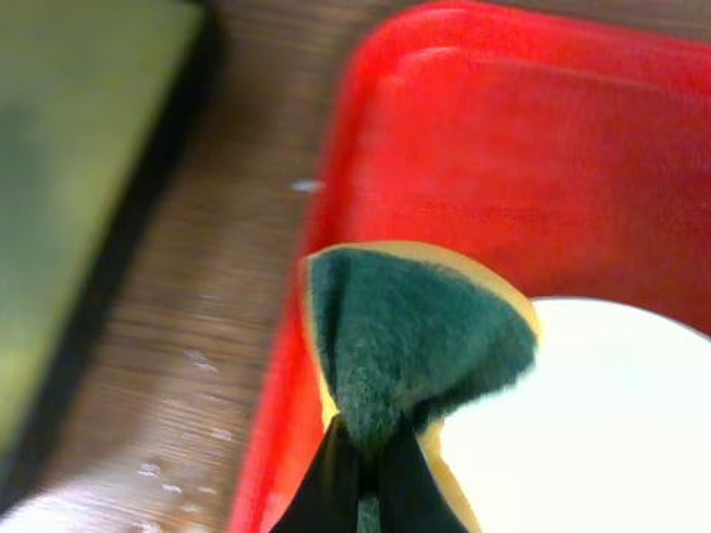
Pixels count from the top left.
Prompt: I'd like the distance from the camera to the spot at pixel (688, 246). Use millimetres. A rough figure will do. Reply in plain English.
Response: Somewhere near 191 millimeters.

Prompt: Could you work out the distance between the spot at pixel (695, 107) and the spot at pixel (270, 206)? Use millimetres. A rough figure will do. Reply in plain English.
Response: About 189 millimeters.

Prompt: Judge whether the spot at pixel (593, 327) lies more than 130 millimeters away from the camera. True or false?
Response: true

Prompt: distance from camera to the spot at pixel (270, 206)? Use millimetres. A rough figure will do. Reply in plain English.
Response: Roughly 221 millimeters.

Prompt: For this image, determine the depth of the spot at pixel (282, 250). Use millimetres. A rough figure will do. Reply in plain English.
Response: The camera is 218 millimeters from the spot at pixel (282, 250).

Prompt: Estimate how far from the lens the spot at pixel (476, 473) is. Use millimetres. A rough figure will do. Reply in plain English.
Response: About 187 millimeters from the camera.

Prompt: Tell me the distance from the viewpoint to the spot at pixel (695, 107). Use millimetres. A rough figure will do. Reply in plain English.
Response: Roughly 196 millimeters.

